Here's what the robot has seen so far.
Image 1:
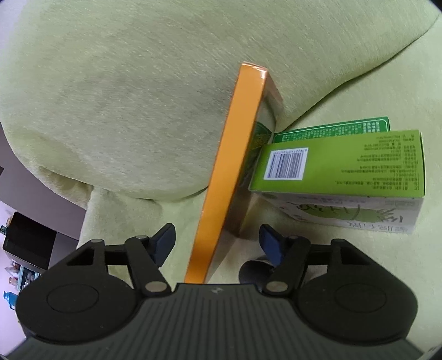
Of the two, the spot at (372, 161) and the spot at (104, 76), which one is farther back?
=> spot at (104, 76)
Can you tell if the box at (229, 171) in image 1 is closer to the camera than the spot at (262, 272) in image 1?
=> Yes
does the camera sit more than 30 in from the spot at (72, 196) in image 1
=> No
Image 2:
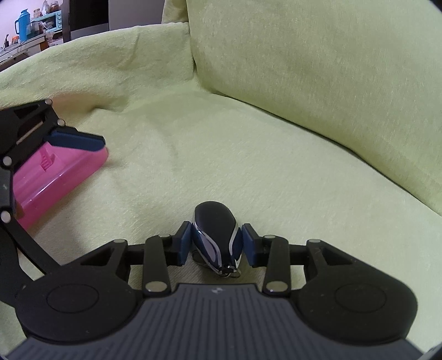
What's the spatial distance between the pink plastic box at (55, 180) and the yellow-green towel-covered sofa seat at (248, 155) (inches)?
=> 9.1
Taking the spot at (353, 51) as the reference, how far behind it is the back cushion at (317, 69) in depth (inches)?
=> 1.9
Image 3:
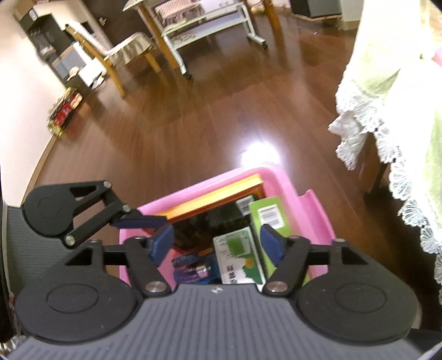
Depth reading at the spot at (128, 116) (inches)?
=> 50.1
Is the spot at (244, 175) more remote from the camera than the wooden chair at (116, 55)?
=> No
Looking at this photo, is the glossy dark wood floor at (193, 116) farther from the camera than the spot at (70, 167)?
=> No
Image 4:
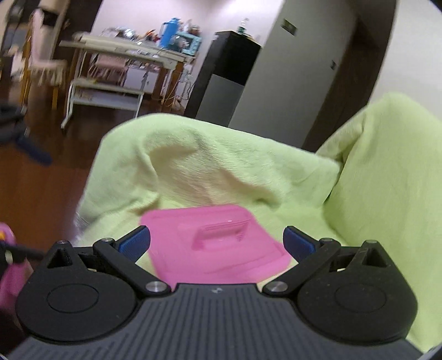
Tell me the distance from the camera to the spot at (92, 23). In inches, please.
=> 102.6
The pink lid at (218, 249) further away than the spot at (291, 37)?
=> No
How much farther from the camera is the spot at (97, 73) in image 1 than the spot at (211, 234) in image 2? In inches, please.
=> 1.4
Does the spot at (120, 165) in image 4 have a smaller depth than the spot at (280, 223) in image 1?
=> No
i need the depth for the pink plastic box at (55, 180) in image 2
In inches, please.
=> 6.7
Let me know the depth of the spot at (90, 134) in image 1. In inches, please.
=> 8.8
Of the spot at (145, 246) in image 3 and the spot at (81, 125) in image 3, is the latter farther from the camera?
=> Yes
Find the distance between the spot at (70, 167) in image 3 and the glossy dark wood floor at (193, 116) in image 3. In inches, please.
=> 42.1
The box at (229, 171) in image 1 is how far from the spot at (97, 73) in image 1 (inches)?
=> 6.8
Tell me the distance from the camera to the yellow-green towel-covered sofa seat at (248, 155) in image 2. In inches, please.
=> 9.9
